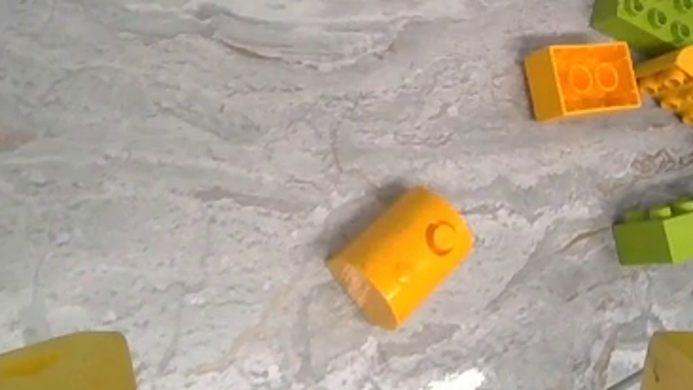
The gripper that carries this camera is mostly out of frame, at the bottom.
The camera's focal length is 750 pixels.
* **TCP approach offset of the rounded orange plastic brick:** 14.7cm
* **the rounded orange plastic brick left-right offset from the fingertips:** right: 0.7cm
